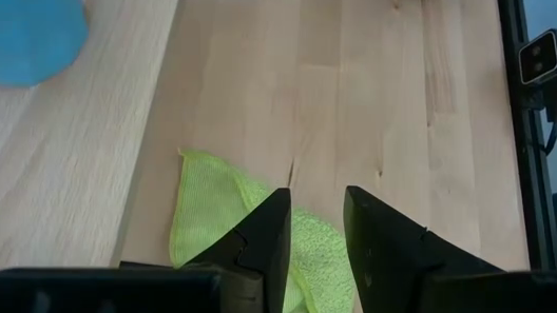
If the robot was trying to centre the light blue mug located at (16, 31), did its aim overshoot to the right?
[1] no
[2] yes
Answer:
2
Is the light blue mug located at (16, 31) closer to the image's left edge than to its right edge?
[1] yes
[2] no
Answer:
1
